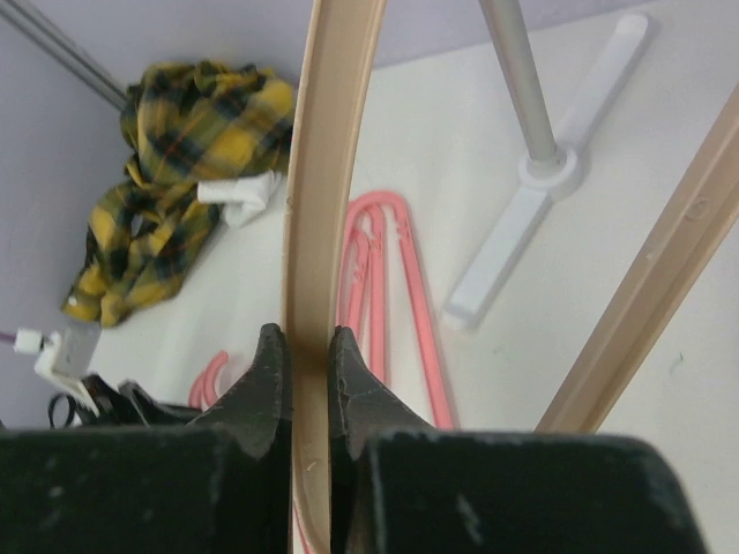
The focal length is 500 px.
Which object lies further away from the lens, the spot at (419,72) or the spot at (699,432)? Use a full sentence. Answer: Ranking the spot at (419,72) and the spot at (699,432) by depth, the farther comes out as the spot at (419,72).
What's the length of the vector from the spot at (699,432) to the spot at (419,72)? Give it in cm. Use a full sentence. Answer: The direct distance between the spot at (699,432) and the spot at (419,72) works out to 50.2 cm.
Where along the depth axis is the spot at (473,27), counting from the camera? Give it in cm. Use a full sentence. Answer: The estimated depth of the spot at (473,27) from the camera is 62.0 cm.
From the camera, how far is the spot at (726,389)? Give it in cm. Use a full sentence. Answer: In this image, the depth of the spot at (726,389) is roughly 39.3 cm.
